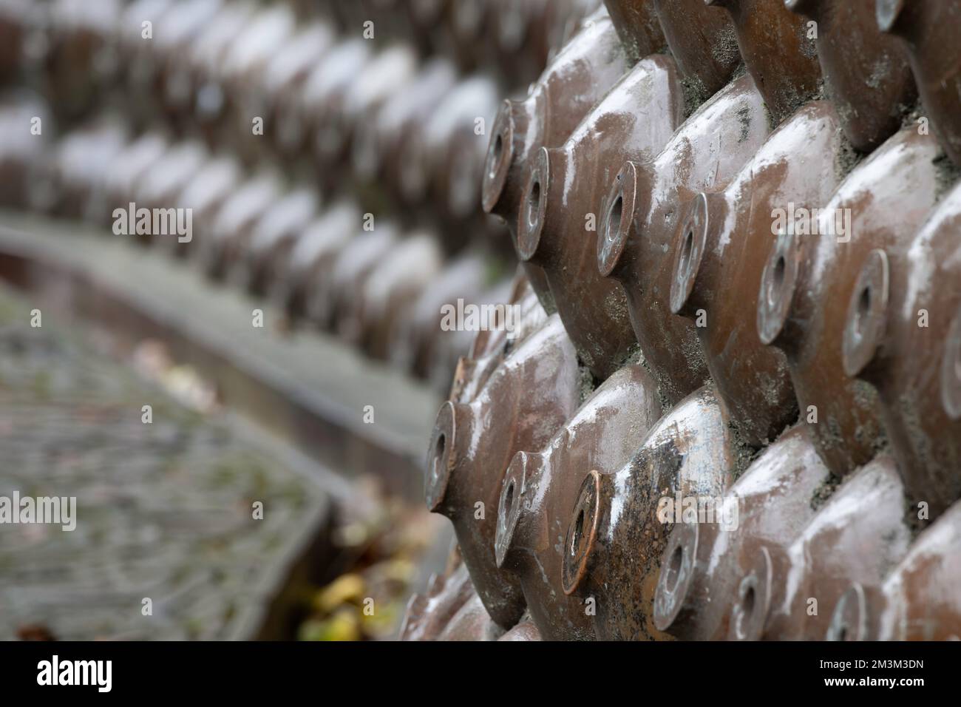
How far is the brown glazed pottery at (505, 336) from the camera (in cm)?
247.4
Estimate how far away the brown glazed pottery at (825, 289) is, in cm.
194.5
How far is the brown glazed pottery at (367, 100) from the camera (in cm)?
664.6
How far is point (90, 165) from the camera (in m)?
8.763
